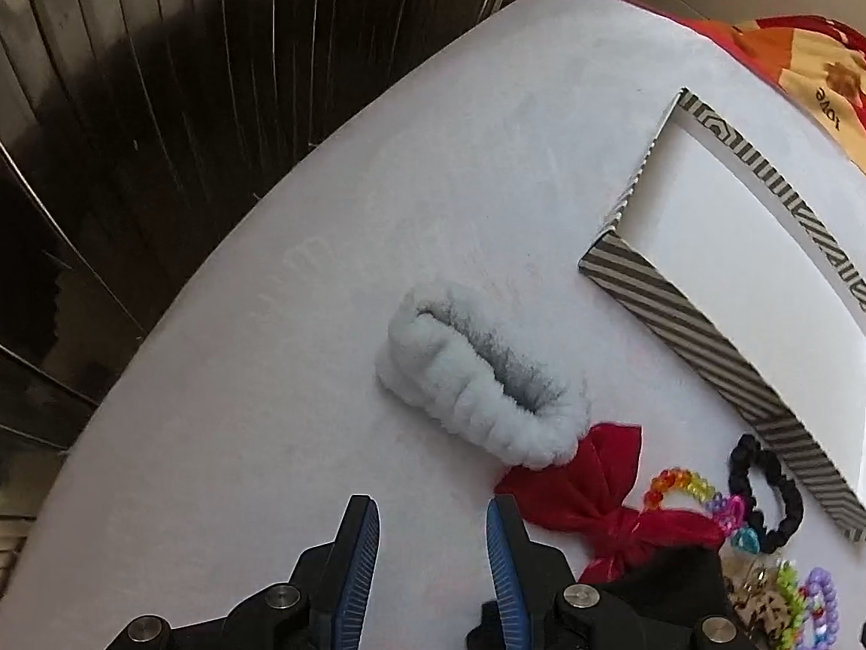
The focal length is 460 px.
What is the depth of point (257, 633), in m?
0.066
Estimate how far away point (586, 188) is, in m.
0.254
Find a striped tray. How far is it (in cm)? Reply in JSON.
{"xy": [611, 263], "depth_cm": 21.5}
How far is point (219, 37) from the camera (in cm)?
20.4
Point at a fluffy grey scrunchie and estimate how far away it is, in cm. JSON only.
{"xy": [452, 362], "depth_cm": 15.9}
